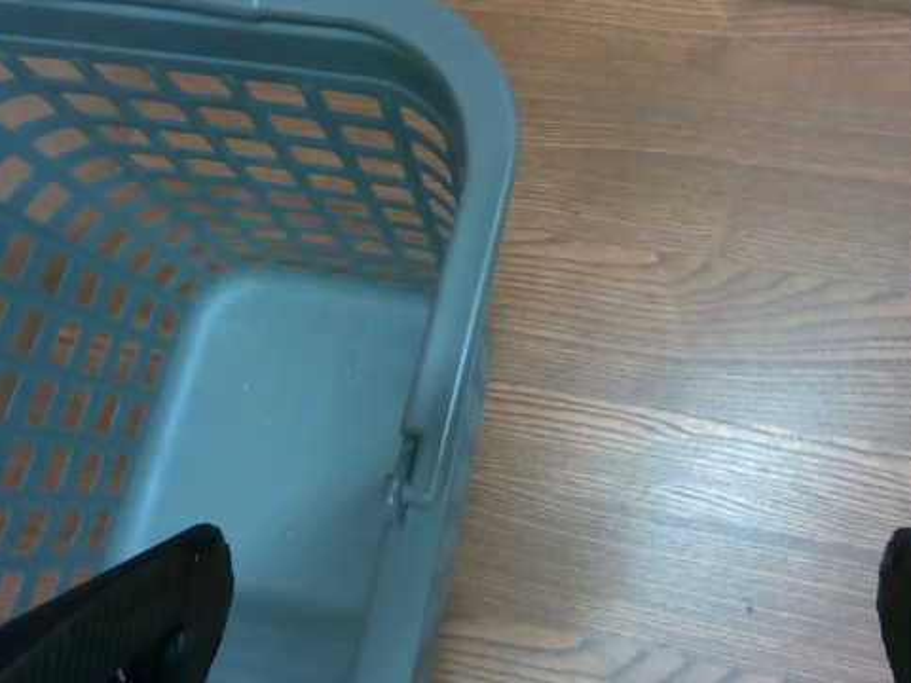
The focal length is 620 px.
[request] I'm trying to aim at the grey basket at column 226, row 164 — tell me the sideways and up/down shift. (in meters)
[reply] left by 0.169 m and up by 0.016 m
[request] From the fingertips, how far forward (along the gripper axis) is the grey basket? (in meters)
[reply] 0.259 m
